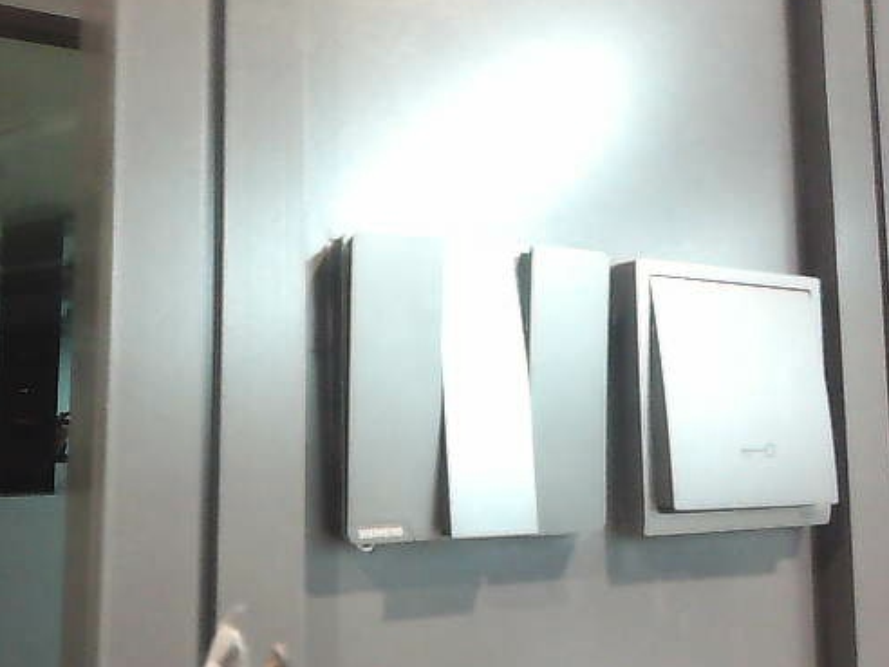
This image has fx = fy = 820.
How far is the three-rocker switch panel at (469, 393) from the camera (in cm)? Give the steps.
Actual size ≈ 8.5 cm
Edge pixels: (469, 243), (469, 537)
Size in the image = 537 − 243 = 294 px
Distance = focal length × actual size ÷ size in the image = 820 × 8.5 ÷ 294 = 23.7 cm
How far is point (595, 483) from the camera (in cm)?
25.3
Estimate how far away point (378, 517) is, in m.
0.221
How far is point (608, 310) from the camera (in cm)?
25.7
